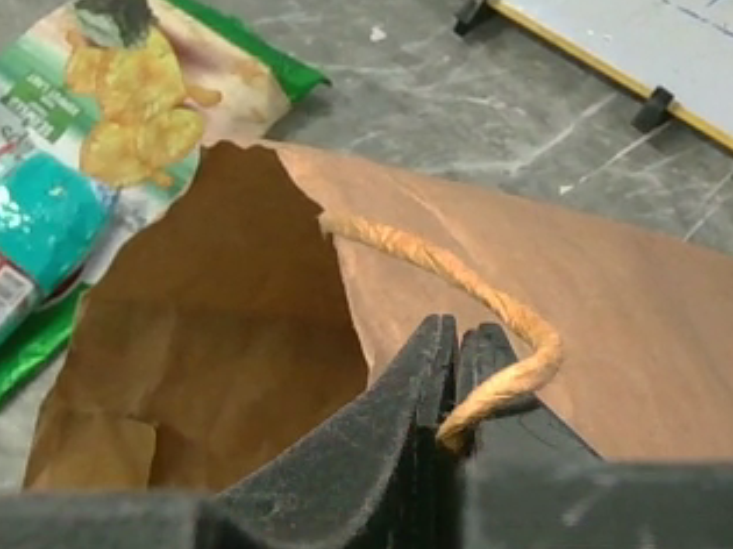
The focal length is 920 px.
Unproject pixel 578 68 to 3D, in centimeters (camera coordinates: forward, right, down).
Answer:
(62.4, 14.9, -14.5)

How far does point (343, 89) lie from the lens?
62.4 centimetres

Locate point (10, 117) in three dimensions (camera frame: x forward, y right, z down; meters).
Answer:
(0.609, -0.223, -0.100)

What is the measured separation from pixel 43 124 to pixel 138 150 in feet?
0.229

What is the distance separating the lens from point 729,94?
0.557 meters

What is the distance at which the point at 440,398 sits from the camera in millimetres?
110

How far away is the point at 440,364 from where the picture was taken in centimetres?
12.1

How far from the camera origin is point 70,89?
0.611 m

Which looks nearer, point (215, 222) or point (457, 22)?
point (215, 222)

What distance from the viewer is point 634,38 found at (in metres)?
0.581

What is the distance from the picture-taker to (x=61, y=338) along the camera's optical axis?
1.771 ft

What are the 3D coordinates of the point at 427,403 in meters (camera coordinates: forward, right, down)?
(0.107, 0.007, 0.015)

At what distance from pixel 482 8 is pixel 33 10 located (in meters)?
0.317

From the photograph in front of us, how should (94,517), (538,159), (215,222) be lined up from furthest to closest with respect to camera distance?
(538,159) → (215,222) → (94,517)

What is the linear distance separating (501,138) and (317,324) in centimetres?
24.1

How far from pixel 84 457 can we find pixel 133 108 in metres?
0.268

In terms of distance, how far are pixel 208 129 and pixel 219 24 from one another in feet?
0.270

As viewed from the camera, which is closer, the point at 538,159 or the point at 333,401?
the point at 333,401

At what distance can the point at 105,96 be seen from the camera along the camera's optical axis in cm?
60.3

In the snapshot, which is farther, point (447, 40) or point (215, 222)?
point (447, 40)

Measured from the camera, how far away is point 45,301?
54.7 centimetres

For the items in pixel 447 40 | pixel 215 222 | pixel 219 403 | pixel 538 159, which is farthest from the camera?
pixel 447 40

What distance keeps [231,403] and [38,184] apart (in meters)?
0.211
